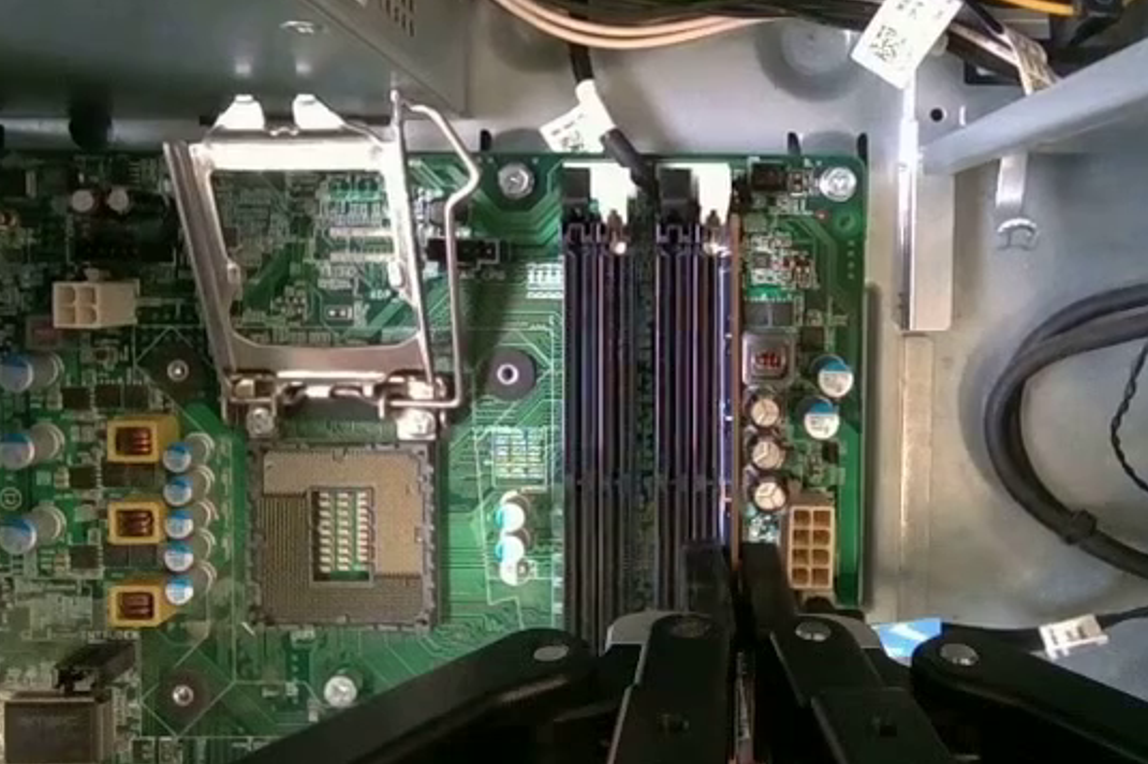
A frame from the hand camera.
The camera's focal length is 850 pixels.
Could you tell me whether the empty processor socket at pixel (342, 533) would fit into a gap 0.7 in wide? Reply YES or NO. NO.
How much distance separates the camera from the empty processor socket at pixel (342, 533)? About 19.2 cm.
